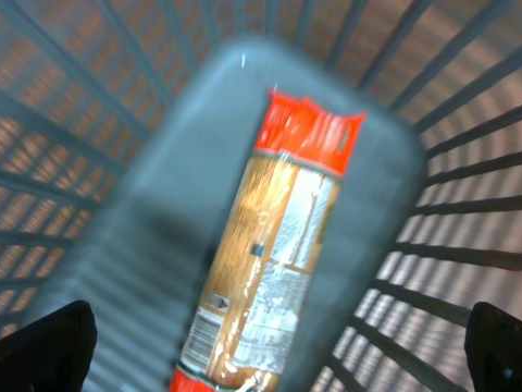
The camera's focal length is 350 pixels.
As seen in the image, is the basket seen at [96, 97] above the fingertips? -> Yes.
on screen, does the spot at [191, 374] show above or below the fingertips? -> Below.
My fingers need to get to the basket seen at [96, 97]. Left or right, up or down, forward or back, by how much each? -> 11.1 cm left, then 3.2 cm up, then 15.2 cm forward.
